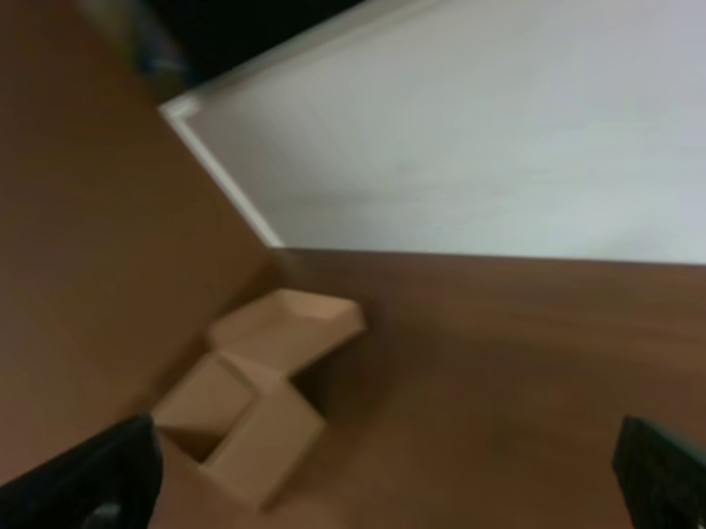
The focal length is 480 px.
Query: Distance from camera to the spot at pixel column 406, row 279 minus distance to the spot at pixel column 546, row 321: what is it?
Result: 22.9 cm.
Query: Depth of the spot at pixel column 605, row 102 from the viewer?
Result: 45.3 cm.
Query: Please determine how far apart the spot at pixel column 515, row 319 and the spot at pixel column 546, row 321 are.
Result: 4.1 cm.
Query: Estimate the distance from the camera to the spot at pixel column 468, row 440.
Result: 50.7 cm.
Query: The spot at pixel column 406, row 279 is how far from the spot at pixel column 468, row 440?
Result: 33.9 cm.
